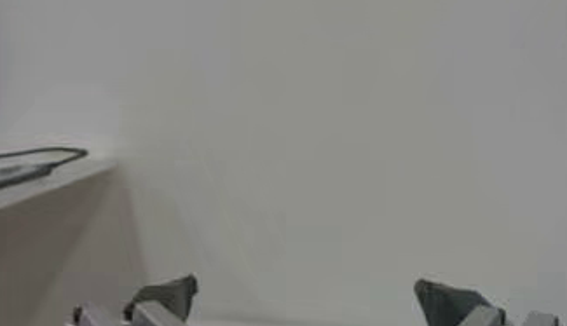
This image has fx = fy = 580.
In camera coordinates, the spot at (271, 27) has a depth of 66.1 cm.
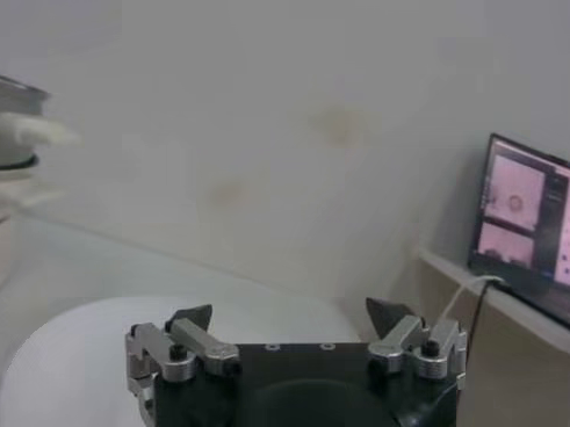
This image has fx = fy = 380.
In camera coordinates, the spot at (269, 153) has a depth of 70.1 cm.
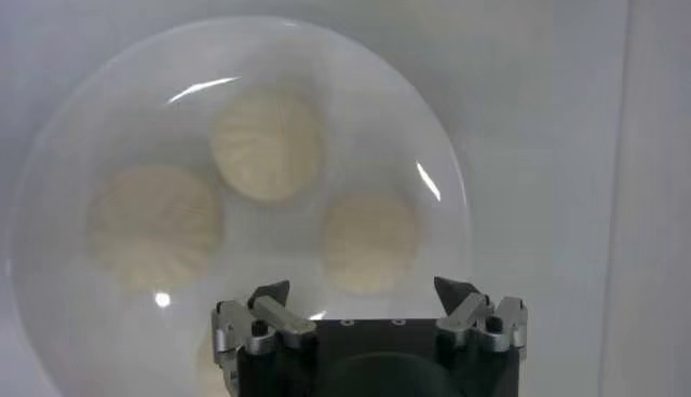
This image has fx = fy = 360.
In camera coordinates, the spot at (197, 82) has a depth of 23.7 cm.
